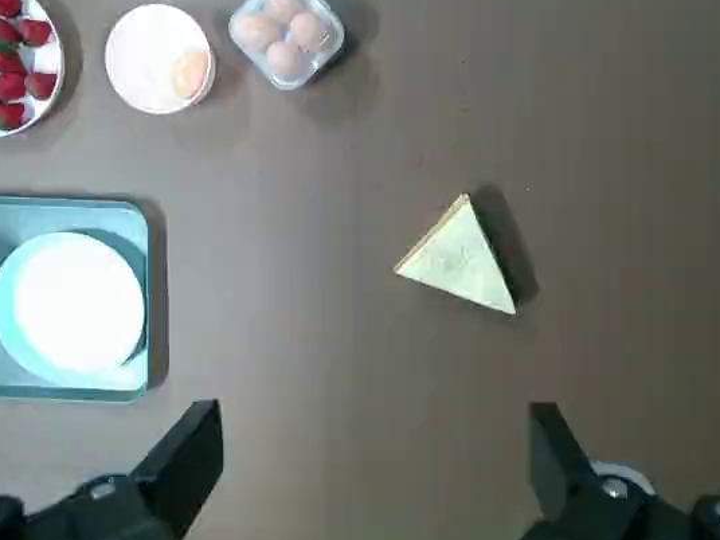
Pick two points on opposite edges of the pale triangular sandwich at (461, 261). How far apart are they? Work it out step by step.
Physical size ≈ 13.2 cm
Opposite edges: (429, 231), (515, 310)
Size in the image = √((515 − 429)² + (310 − 231)²) = 117 px
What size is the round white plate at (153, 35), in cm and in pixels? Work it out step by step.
Physical size ≈ 12.0 cm
Opposite edges: (135, 8), (181, 109)
Size in the image = √((181 − 135)² + (109 − 8)²) = 111 px
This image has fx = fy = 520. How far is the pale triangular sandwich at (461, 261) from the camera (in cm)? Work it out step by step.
Distance = focal length × physical size / size in the image = 520 × 13.2 / 117 = 58.7 cm
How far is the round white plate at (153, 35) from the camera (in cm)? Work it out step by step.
Distance = focal length × physical size / size in the image = 520 × 12.0 / 111 = 56.2 cm
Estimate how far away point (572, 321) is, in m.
0.632
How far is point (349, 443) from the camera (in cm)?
65.1
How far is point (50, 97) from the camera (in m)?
0.605
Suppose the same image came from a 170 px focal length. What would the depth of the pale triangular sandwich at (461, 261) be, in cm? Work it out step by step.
Distance = focal length × physical size / size in the image = 170 × 13.2 / 117 = 19.2 cm
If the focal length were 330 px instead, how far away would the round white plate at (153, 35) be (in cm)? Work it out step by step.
Distance = focal length × physical size / size in the image = 330 × 12.0 / 111 = 35.7 cm
